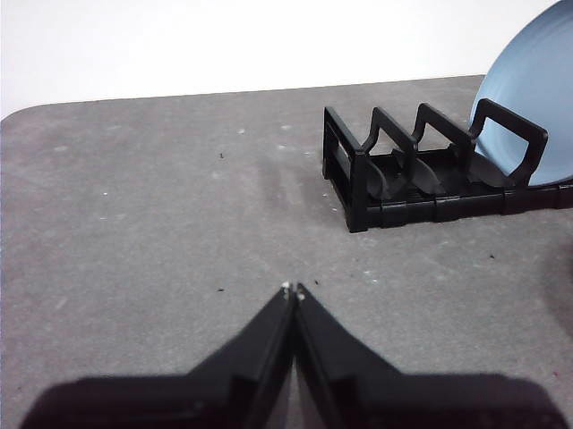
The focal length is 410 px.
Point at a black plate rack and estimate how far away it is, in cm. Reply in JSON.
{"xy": [408, 185], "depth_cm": 37.2}
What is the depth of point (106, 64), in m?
0.712
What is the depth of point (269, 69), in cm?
76.1
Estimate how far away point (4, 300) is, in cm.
30.2
